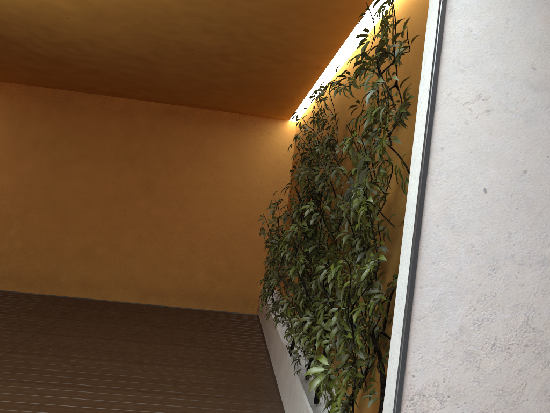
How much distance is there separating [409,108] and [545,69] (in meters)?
0.90

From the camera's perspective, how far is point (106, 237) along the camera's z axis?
705 centimetres

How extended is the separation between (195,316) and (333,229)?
3.98 meters

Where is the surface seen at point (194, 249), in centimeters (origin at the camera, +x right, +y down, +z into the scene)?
(-122, 65, 717)

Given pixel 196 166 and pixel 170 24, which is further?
pixel 196 166

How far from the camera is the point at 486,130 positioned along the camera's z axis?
162 centimetres

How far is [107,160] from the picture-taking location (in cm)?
705

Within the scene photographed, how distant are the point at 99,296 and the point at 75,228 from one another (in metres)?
1.06

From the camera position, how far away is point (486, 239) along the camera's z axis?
5.33ft

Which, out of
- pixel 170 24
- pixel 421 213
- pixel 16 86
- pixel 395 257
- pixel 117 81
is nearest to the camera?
pixel 421 213

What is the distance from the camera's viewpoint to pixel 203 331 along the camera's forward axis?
591 cm

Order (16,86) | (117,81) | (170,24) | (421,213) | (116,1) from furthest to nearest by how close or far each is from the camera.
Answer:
(16,86) → (117,81) → (170,24) → (116,1) → (421,213)

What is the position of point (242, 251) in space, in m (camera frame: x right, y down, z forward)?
(-0.49, 0.69, 7.24)

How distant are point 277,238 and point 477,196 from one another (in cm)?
213

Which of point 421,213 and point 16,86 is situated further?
point 16,86

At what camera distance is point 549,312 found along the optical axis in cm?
165

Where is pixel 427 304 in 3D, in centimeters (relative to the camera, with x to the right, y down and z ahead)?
(51, 33, 160)

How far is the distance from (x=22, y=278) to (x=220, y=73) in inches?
171

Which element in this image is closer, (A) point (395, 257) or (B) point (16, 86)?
(A) point (395, 257)

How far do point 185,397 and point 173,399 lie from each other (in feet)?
0.34

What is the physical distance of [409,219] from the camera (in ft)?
5.51

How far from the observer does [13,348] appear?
14.9 ft

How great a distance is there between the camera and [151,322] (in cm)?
603
